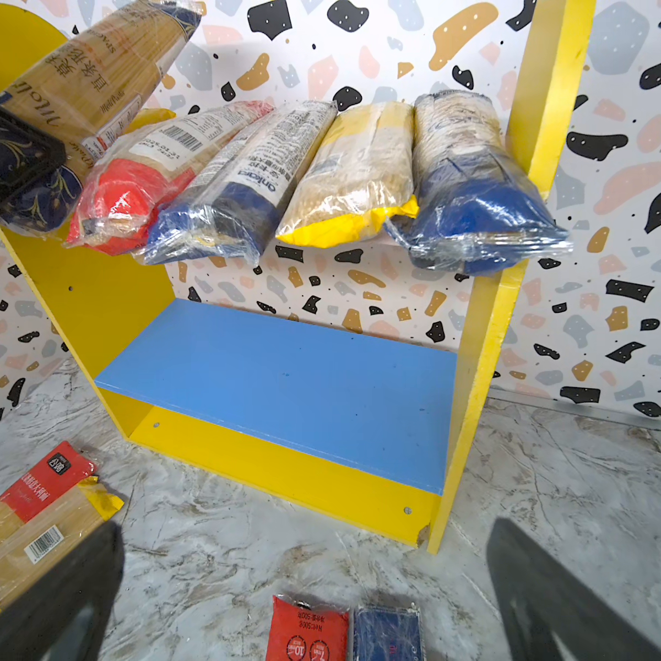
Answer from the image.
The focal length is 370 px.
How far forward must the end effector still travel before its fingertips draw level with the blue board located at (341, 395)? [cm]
33.2
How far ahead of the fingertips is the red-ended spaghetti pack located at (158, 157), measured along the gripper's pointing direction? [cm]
22.5
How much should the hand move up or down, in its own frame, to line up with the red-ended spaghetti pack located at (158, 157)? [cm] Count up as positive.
7.0
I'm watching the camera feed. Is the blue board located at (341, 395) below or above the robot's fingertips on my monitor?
above
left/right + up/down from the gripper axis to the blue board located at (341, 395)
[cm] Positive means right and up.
[5.0, -20.5]
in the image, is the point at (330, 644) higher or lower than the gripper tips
lower
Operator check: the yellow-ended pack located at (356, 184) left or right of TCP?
right
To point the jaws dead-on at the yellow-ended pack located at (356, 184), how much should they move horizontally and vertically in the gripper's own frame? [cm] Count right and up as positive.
[3.0, 6.1]
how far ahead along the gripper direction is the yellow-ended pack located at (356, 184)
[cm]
15.3
